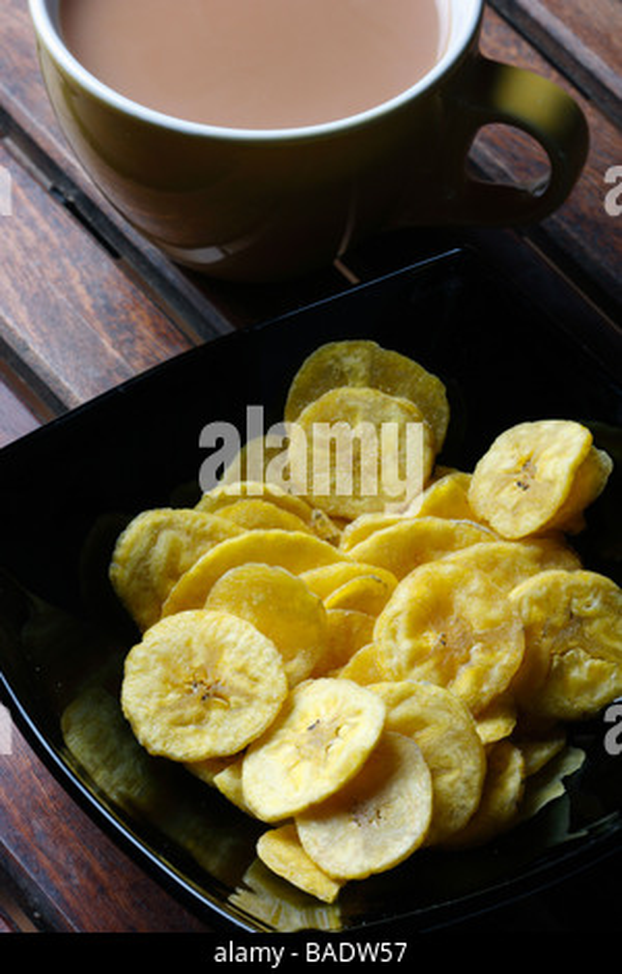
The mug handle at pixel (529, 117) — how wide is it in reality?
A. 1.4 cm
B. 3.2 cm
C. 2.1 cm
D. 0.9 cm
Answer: B
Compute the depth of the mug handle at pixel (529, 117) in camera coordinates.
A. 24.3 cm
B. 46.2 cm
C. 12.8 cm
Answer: B
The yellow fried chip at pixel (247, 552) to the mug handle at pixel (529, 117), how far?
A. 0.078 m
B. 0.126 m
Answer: B
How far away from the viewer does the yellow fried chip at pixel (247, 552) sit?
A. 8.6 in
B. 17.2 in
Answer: B
